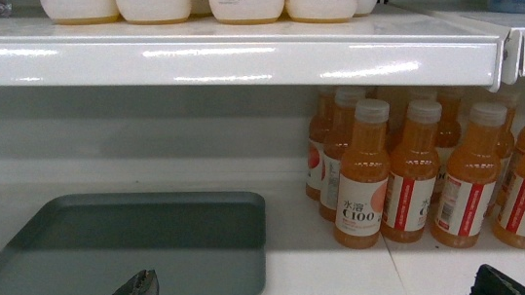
- How far left or right of the fingertips is the bottles?
- I need to move sideways to line up with the bottles, and the move is 17.1 cm right.
- How far does the hand have to reach forward to get level with the bottles?
- Projected onto the approach axis, the distance from the fingertips to the bottles comes to 36.8 cm.
